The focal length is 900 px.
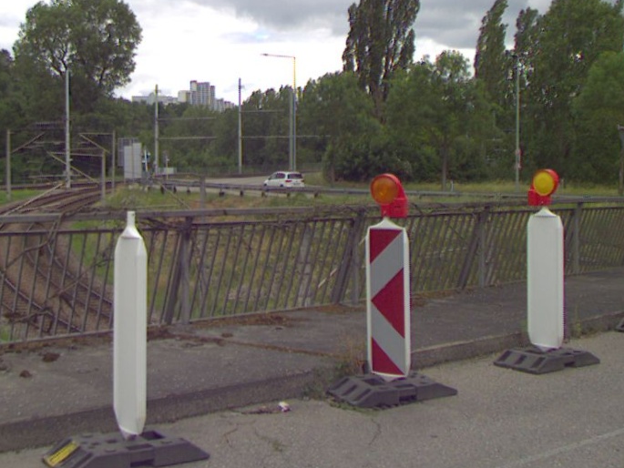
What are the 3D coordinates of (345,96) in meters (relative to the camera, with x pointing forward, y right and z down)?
(70.17, 2.38, -10.19)

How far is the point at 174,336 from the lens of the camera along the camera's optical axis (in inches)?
1427

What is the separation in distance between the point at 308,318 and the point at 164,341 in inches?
1080

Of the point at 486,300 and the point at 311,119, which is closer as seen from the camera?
the point at 486,300

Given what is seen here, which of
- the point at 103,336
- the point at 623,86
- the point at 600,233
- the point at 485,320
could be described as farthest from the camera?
the point at 623,86

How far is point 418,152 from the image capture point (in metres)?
80.6

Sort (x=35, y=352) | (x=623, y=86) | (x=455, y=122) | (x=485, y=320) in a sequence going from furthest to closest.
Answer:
(x=455, y=122) > (x=623, y=86) > (x=35, y=352) > (x=485, y=320)

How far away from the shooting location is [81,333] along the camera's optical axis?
34.7 metres

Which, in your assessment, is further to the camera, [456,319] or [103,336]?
[103,336]

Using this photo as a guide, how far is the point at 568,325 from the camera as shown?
7.71 meters

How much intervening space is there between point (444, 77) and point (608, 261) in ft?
172

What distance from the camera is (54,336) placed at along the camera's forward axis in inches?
1314

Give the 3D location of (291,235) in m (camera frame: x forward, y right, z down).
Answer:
(8.57, -0.21, 0.01)

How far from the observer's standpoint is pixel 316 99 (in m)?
71.2

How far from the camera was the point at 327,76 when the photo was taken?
72.1m

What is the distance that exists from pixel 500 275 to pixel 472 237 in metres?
1.30

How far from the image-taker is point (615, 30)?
8278 cm

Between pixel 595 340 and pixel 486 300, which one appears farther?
pixel 486 300

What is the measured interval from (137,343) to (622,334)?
26608 mm

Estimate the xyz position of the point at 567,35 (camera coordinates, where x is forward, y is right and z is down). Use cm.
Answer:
(8223, 2189, -1679)

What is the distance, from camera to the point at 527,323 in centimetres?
834

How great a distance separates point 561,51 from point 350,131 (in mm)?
22606

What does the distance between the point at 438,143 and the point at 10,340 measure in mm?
41572
